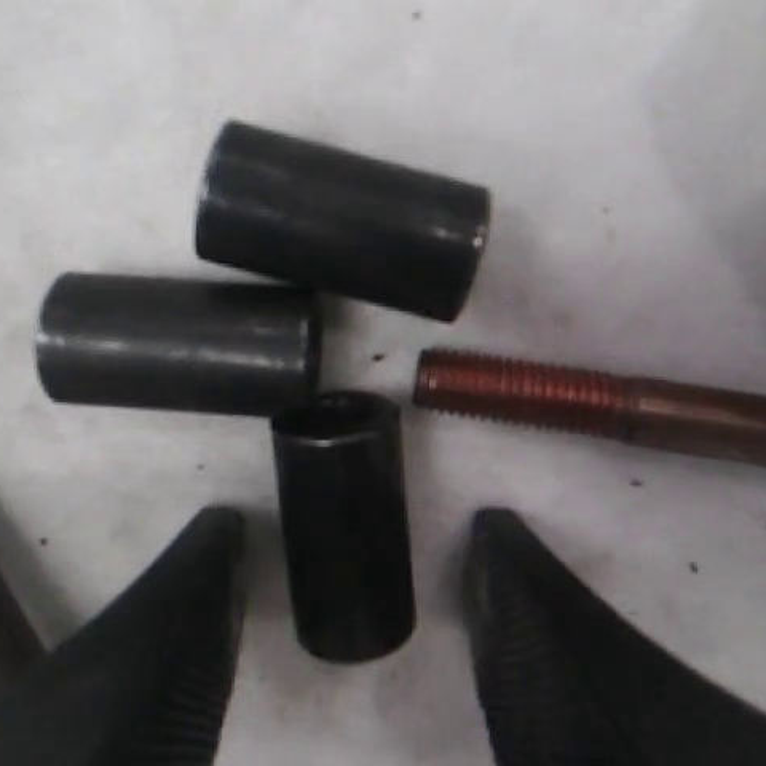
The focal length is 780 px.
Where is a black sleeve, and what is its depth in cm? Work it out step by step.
Pixel: (342, 527)
Edges: (333, 391), (355, 663)
Size in pixels = sqrt((355 - 333)^2 + (663 - 391)^2) = 273 px
True size ≈ 3.8 cm
Distance from the camera = focal length * true size / size in pixels = 780 * 3.8 / 273 = 10.9 cm
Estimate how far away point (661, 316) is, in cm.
11.1
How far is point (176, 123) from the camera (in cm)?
10.5
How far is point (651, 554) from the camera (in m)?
0.122
